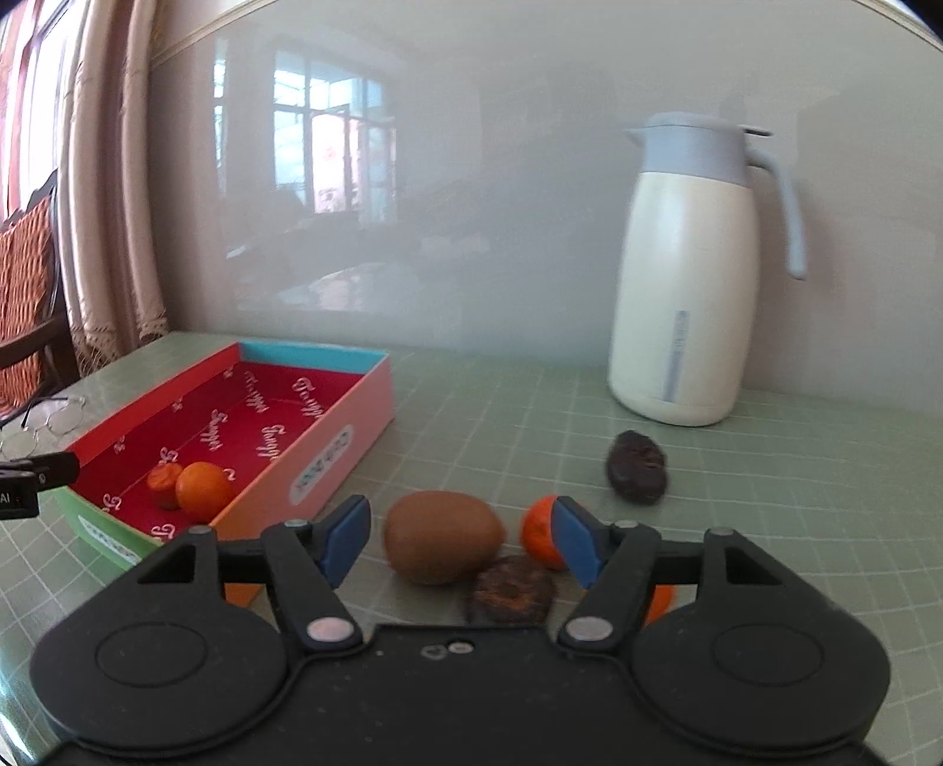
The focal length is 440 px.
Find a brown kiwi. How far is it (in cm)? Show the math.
Location: (445, 537)
Edges: (381, 538), (505, 538)
Size in pixels = 505 − 381 = 124 px
Physical size ≈ 6.2 cm
Distance = focal length × physical size / size in pixels = 440 × 6.2 / 124 = 22.0 cm
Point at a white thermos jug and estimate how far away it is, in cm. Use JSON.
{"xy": [687, 277], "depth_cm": 30.5}
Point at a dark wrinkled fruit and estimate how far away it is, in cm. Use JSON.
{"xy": [511, 591], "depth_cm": 18.2}
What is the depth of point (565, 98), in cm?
37.8
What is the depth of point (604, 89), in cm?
36.1
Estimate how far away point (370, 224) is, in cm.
50.9
